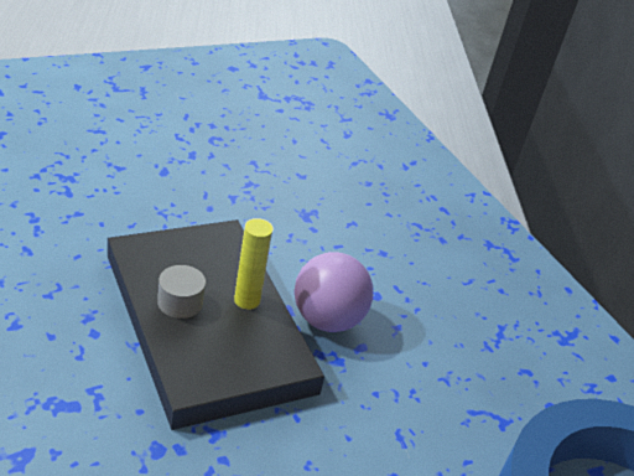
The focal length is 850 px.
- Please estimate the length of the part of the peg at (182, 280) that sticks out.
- 0.6 inches
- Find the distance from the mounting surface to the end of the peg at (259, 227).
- 1.8 inches
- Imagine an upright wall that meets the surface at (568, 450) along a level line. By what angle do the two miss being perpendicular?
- 90°
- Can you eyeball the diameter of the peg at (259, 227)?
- 0.5 inches
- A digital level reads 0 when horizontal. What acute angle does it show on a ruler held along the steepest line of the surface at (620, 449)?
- 90°
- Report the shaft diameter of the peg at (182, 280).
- 0.9 inches
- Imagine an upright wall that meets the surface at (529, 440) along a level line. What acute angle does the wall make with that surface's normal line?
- 0°
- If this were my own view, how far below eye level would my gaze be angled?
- 38°
